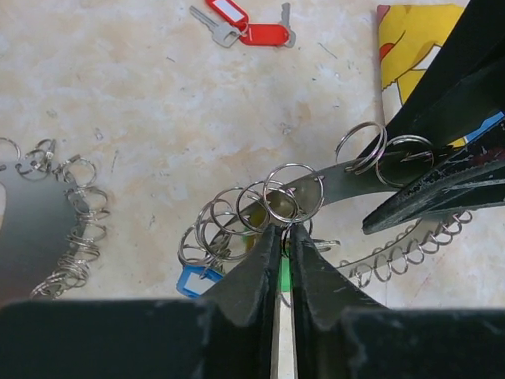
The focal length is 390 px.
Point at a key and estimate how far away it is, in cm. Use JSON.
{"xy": [224, 33], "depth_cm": 36.1}
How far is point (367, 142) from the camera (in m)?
0.368
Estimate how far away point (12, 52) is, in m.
0.306
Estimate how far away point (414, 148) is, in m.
0.144
